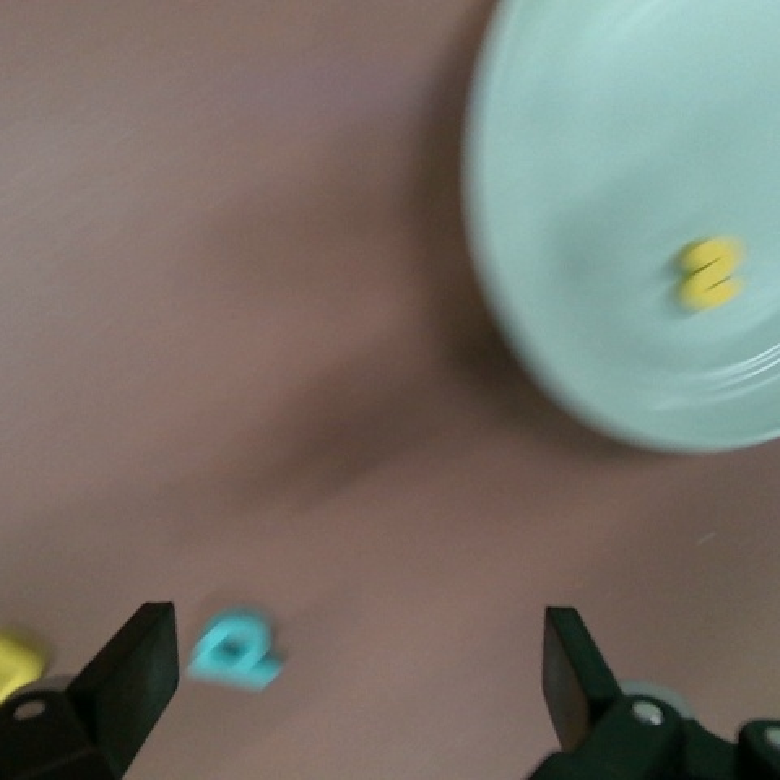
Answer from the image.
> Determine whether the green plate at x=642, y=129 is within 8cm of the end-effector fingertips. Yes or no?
no
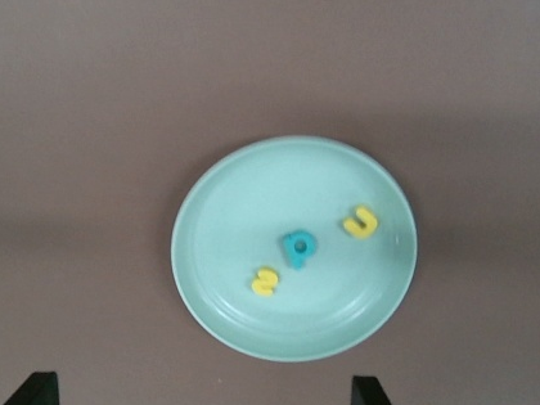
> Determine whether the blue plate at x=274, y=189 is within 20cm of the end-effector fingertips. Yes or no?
no
